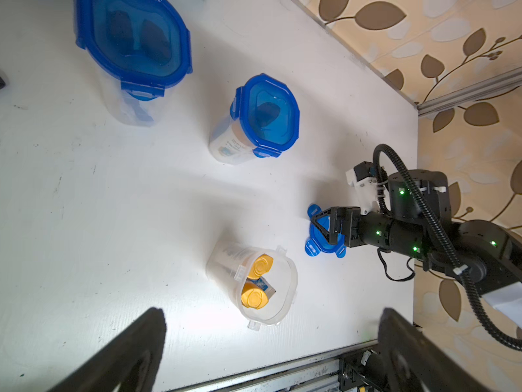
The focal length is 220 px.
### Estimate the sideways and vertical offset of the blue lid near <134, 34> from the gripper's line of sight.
left: 13.3 cm, up: 12.3 cm

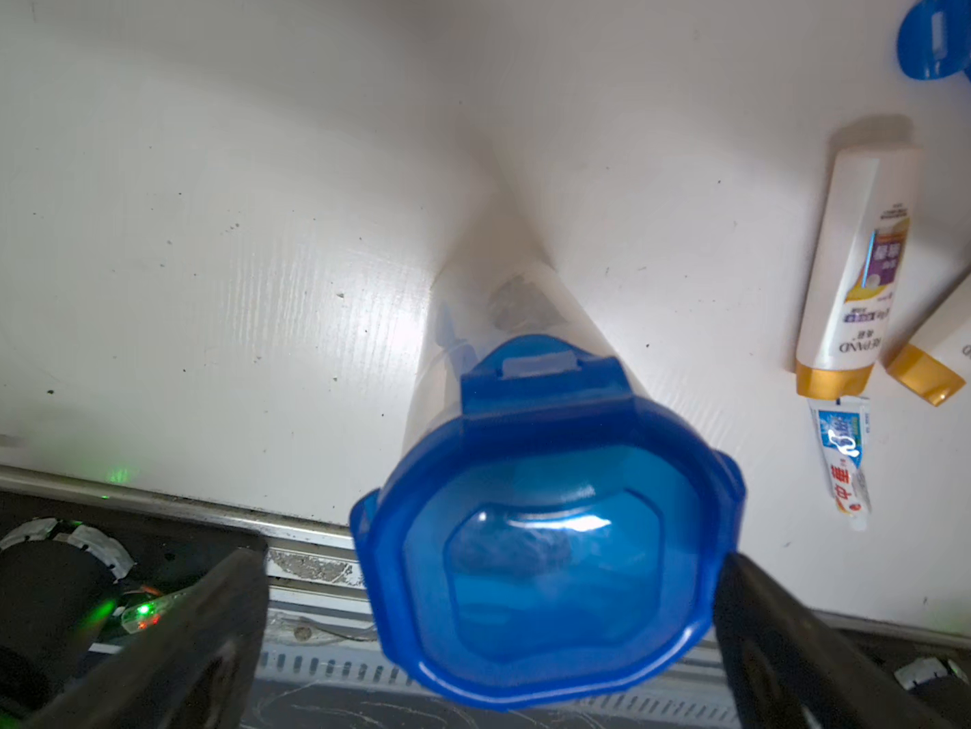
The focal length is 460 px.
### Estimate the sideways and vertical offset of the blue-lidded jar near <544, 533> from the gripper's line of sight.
right: 1.1 cm, up: 1.2 cm

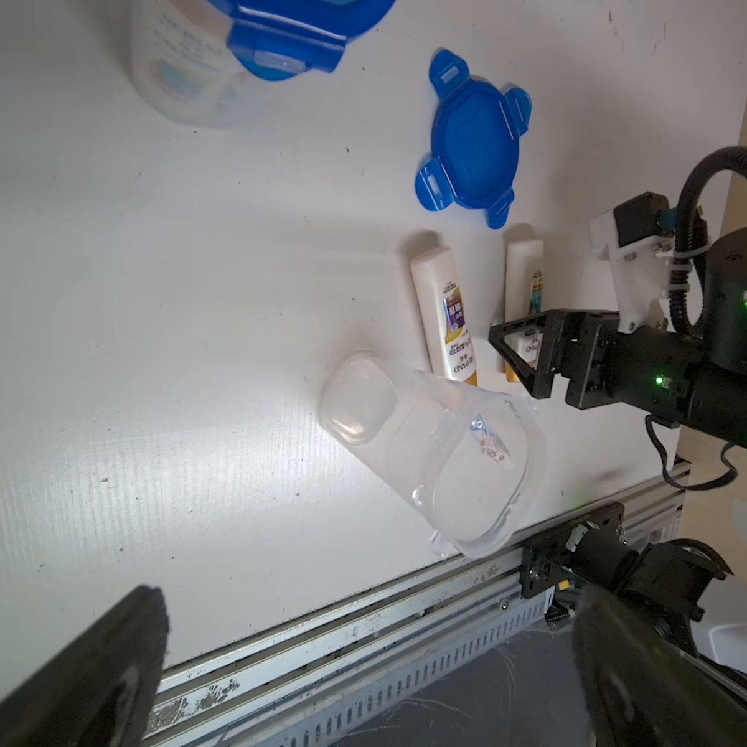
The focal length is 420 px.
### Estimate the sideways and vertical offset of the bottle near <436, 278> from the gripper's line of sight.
right: 5.0 cm, up: 0.6 cm

